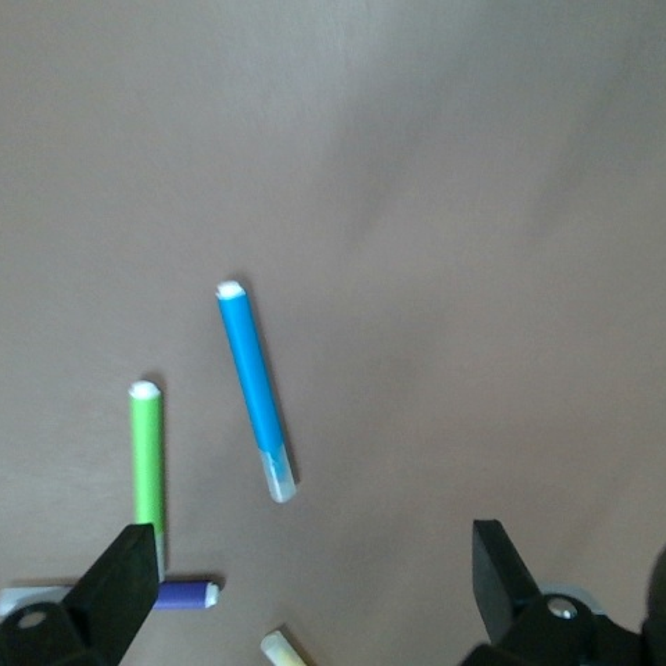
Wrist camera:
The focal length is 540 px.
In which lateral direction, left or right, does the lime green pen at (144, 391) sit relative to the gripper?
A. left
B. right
A
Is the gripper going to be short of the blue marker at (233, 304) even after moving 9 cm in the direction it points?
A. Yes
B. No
A
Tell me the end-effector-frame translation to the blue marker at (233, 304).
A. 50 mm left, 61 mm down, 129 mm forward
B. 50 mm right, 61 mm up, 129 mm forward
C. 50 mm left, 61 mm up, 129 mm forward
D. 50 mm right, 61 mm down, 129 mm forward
C
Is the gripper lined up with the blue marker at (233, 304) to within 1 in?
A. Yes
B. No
B
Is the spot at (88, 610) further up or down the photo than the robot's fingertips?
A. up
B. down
B
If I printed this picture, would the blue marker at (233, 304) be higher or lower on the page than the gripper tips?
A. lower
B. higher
B
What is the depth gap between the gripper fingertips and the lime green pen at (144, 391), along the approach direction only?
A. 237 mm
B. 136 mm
B
